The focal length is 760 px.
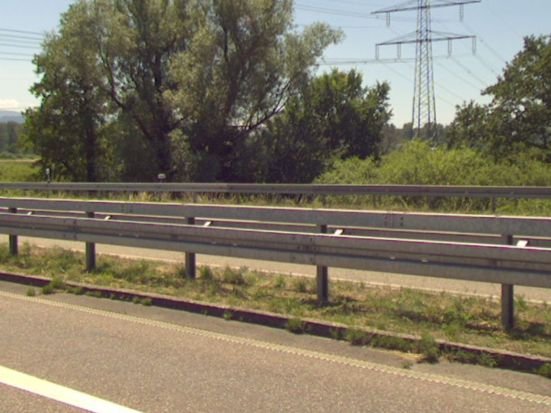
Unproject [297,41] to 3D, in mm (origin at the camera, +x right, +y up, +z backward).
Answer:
(1352, 9894, -46199)

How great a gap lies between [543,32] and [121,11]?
26739 millimetres

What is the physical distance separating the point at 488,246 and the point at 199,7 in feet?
126

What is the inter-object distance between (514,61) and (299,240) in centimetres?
4194

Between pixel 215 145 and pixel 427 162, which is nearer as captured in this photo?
pixel 427 162

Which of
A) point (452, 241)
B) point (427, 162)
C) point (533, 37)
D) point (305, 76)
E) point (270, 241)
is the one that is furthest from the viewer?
point (533, 37)

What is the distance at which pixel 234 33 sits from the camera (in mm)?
41177

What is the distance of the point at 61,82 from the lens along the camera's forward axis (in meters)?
48.2

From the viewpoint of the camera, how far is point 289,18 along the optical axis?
41146mm

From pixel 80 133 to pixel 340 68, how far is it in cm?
2002

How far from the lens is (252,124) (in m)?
46.3

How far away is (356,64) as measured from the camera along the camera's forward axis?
56.4m

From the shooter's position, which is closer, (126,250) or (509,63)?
(126,250)

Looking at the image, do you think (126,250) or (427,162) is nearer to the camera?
(126,250)

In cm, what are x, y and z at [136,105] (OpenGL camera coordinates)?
(-793, 558, -4276)

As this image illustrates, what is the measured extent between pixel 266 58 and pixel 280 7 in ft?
17.6

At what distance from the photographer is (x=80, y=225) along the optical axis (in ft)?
32.5

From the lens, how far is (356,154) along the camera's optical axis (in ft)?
162

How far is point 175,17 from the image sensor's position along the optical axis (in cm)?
4555

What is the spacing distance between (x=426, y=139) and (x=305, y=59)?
11090 millimetres

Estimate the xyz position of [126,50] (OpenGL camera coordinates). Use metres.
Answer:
(-8.39, 8.54, -42.08)

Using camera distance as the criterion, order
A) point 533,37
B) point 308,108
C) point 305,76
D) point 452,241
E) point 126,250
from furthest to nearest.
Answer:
point 308,108
point 533,37
point 305,76
point 126,250
point 452,241

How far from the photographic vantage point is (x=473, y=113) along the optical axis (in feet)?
153
